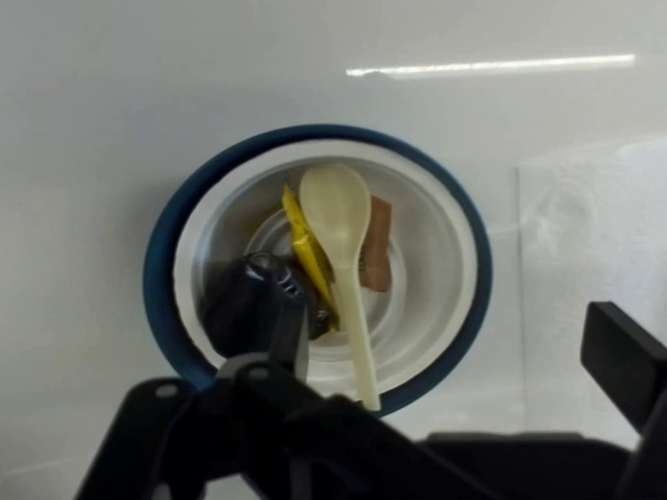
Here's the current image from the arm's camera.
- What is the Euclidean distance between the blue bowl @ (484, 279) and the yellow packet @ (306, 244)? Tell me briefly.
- About 0.095 m, straight-line.
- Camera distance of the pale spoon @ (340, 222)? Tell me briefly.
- About 0.262 m.
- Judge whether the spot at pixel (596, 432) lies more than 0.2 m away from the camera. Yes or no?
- yes
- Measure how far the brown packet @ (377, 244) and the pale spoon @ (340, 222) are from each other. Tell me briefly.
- Somewhere around 0.025 m.
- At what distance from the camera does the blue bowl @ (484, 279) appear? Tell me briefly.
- Maybe 0.271 m.
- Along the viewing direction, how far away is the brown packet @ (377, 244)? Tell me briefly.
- Roughly 0.272 m.
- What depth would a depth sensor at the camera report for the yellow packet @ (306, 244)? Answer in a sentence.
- I'd estimate 0.263 m.
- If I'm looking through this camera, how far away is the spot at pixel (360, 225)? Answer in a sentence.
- The camera is 0.260 m from the spot at pixel (360, 225).
